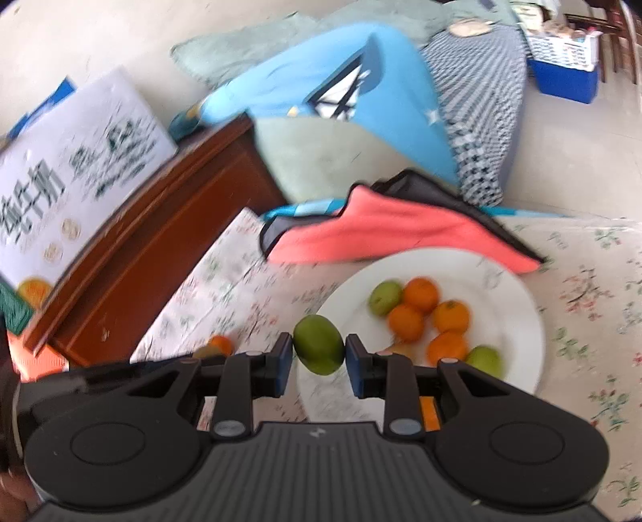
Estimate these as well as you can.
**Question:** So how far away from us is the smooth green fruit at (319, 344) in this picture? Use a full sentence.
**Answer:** The smooth green fruit at (319, 344) lies at roughly 13.0 centimeters from the camera.

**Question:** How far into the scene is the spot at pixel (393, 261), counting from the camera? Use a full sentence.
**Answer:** From the viewpoint of this photo, the spot at pixel (393, 261) is 29.0 centimeters away.

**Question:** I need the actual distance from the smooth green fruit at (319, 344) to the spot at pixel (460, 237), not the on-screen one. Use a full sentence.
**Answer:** The 3D distance between the smooth green fruit at (319, 344) and the spot at pixel (460, 237) comes to 20.9 centimeters.

